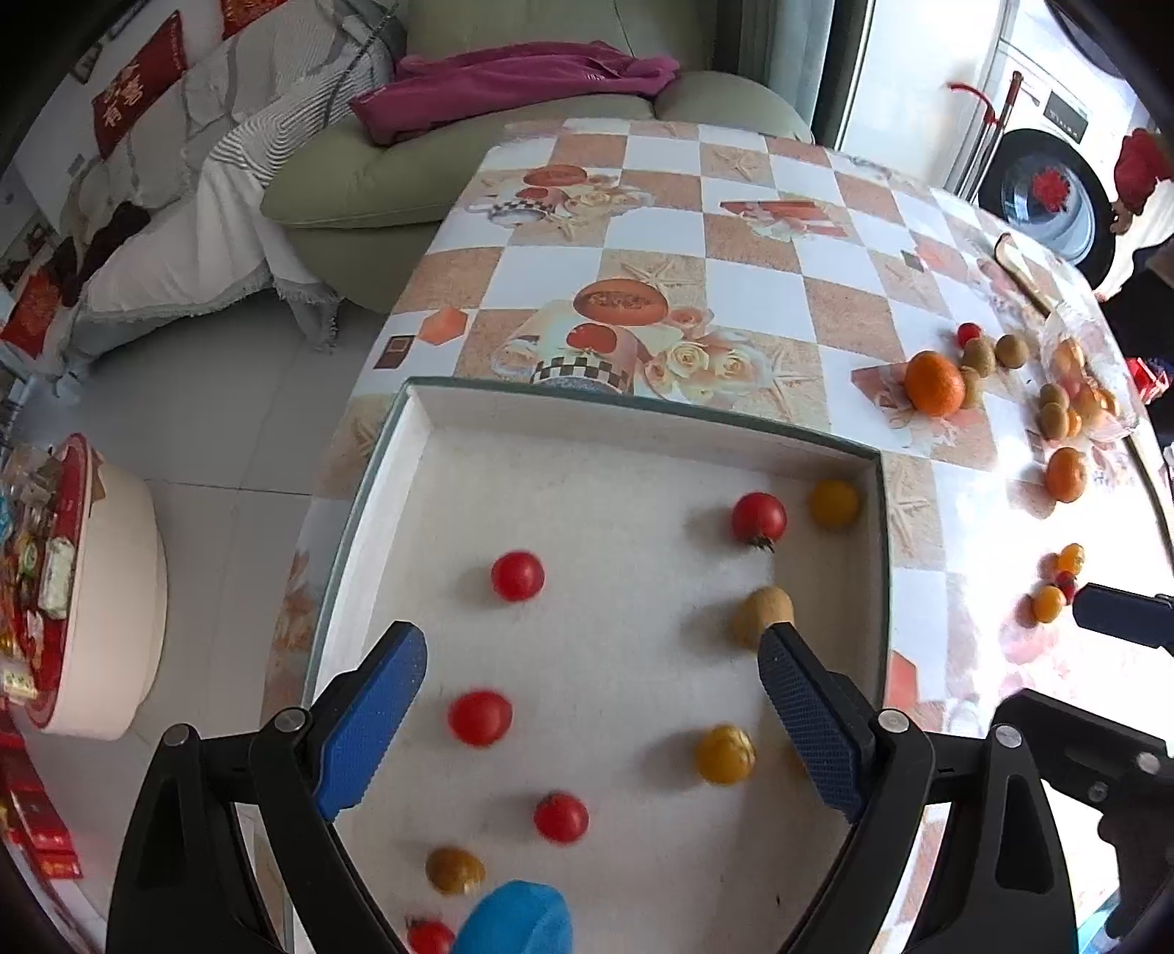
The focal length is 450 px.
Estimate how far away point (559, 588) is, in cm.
17.7
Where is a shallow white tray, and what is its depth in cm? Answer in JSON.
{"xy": [613, 671], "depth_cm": 16.4}
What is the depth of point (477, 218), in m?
0.284
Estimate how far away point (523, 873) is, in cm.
13.1
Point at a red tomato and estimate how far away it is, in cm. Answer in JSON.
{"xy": [515, 577], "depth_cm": 16.4}
